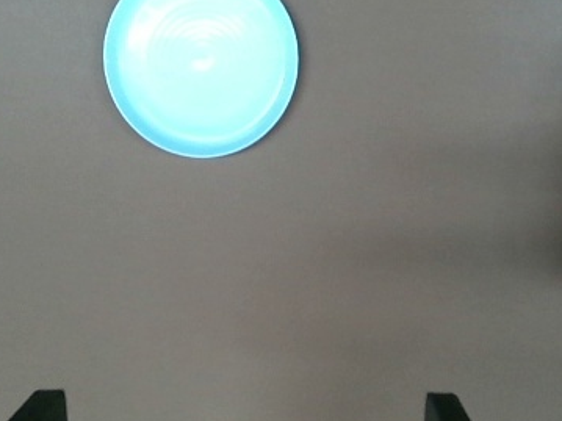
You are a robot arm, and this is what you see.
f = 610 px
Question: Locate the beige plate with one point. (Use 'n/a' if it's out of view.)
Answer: n/a

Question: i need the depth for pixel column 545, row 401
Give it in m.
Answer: about 0.650 m

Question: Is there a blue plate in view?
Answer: yes

